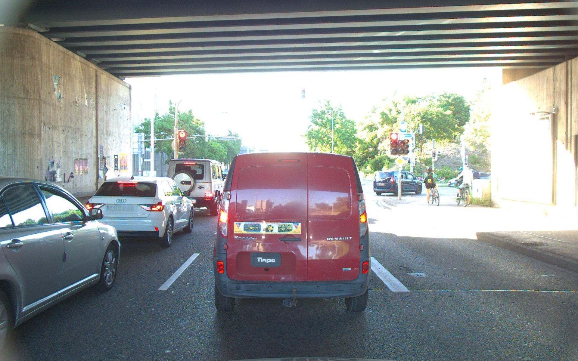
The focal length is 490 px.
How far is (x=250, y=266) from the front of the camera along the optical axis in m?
5.06

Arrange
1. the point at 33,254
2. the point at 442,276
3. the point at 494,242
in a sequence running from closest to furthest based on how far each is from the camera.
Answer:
the point at 33,254 < the point at 442,276 < the point at 494,242

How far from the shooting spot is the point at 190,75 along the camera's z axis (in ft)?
63.8

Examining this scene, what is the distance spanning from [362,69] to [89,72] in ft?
31.8

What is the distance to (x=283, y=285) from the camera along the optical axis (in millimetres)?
5050

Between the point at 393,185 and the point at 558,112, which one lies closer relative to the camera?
the point at 558,112

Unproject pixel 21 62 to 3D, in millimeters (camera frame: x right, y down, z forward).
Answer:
(-6744, -2727, 12043)

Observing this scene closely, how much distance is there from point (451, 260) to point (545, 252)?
185 centimetres

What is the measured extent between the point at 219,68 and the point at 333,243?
14285 mm

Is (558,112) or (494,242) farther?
(558,112)

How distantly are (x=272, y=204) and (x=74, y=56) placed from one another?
39.6ft

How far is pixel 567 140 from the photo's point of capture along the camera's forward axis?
14.7 meters

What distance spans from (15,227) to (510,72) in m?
18.7

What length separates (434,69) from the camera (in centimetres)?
1842

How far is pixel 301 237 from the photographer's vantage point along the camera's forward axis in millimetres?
5072

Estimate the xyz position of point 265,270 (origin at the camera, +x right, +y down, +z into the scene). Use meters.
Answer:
(-0.29, 0.92, 5.06)

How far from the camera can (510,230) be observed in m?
12.2

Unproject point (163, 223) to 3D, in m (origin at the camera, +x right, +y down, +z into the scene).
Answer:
(-2.62, 0.89, 9.80)

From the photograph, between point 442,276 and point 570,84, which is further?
point 570,84

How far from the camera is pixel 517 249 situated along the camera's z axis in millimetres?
10343

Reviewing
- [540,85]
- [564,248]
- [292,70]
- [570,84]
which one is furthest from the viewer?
[292,70]

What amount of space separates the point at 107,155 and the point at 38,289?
1369 centimetres

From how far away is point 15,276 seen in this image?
3.98 m
